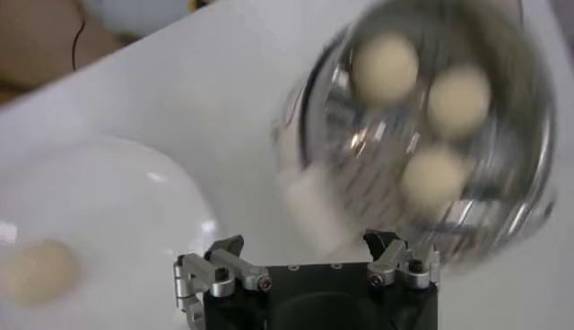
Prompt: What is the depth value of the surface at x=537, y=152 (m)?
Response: Its depth is about 0.358 m.

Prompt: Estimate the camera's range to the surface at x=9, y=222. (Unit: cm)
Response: Around 38.9 cm.

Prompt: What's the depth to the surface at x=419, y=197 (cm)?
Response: I'd estimate 35.8 cm.

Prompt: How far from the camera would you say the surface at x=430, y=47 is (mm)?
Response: The camera is 378 mm from the surface at x=430, y=47.

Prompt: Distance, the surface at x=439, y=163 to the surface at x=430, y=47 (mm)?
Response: Close to 153 mm.

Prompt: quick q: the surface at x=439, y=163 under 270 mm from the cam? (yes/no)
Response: No.

